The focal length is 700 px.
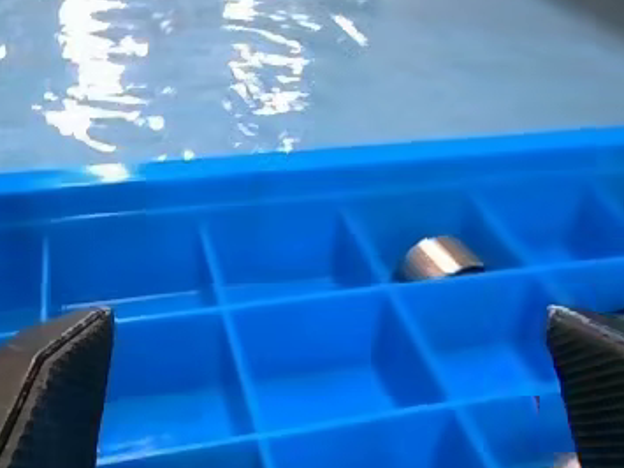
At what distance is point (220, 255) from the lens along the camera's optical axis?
0.841 feet

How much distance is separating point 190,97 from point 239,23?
14.2 centimetres

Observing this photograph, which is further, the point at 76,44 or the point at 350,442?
the point at 76,44

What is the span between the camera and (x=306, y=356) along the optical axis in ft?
0.755

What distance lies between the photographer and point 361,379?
0.236 m

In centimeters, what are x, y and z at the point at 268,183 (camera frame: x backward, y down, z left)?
(-25.0, -1.8, 1.6)

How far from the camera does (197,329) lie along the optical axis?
212mm

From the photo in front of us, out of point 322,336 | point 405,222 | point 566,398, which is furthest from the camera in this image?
point 405,222

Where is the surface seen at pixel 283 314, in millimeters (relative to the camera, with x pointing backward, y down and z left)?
(-220, 26, 9)

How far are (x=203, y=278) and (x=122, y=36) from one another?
1.080 ft

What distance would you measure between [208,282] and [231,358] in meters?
0.043

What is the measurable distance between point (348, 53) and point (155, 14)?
0.165m

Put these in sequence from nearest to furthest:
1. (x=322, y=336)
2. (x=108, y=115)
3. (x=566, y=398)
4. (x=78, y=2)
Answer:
(x=566, y=398)
(x=322, y=336)
(x=108, y=115)
(x=78, y=2)

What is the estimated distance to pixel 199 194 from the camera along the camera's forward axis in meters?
0.244

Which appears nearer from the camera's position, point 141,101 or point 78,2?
point 141,101

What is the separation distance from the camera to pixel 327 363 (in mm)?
234

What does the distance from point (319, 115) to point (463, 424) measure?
269 mm

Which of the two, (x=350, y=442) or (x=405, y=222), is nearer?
(x=350, y=442)

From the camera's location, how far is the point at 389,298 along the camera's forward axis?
0.753ft

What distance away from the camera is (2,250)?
229 millimetres

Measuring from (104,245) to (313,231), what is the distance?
78mm

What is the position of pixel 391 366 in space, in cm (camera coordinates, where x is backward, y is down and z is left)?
(-22.8, 4.3, -2.5)

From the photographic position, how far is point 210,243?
0.826 feet
